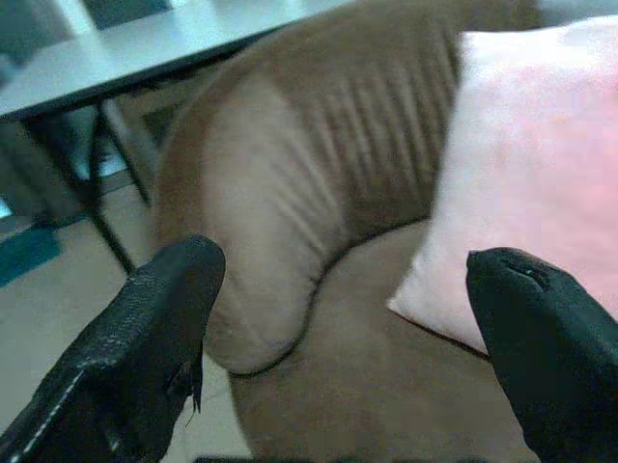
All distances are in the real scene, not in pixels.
distance point (300,20) to point (448,154) - 36.8 cm
point (448,154) camera depth - 50.0 cm
greater camera distance (point (303,440), point (300,20)) - point (300,20)
distance from camera to point (34,400) - 5.8 cm
point (306,380) depth value - 53.7 cm
point (427,273) depth value - 49.9 cm
lens-to-point (213,356) distance - 51.5 cm
